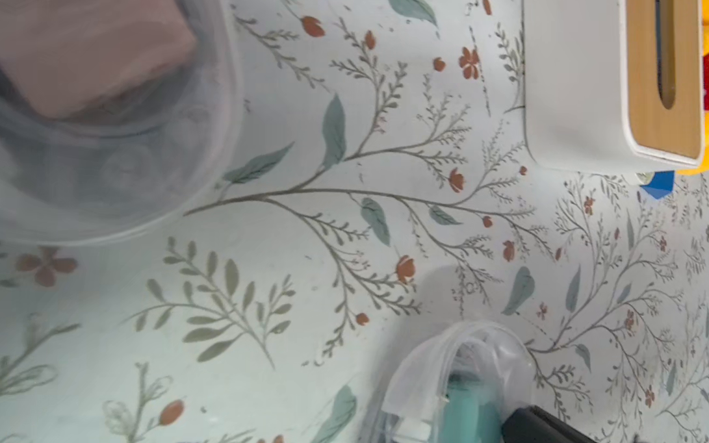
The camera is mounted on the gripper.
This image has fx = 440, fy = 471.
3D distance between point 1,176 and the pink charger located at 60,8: 4 centimeters
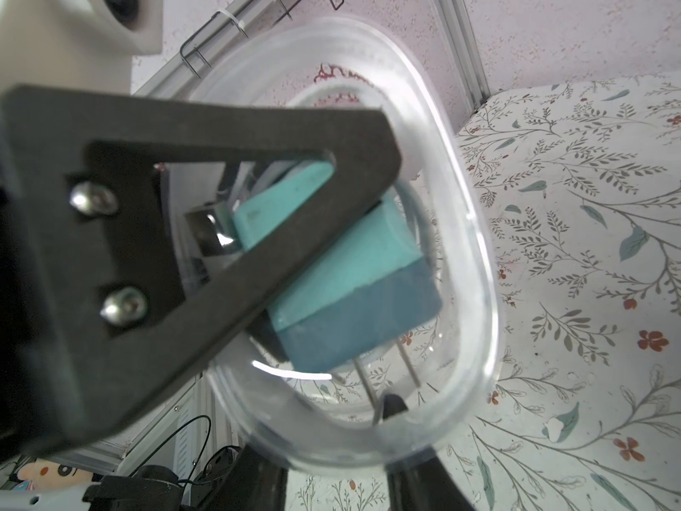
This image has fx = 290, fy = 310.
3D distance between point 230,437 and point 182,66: 51 centimeters
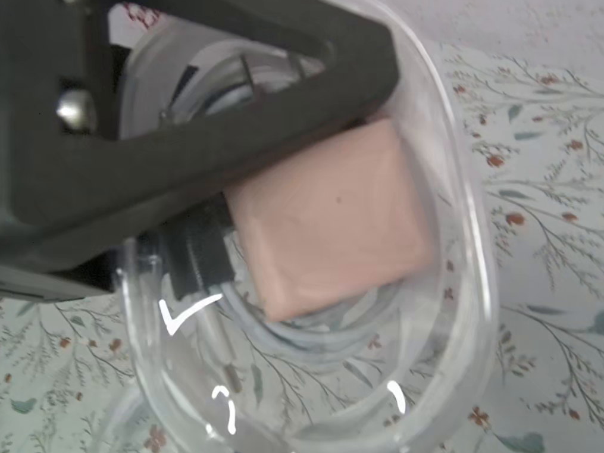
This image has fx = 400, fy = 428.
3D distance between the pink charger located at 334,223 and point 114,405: 32 centimeters
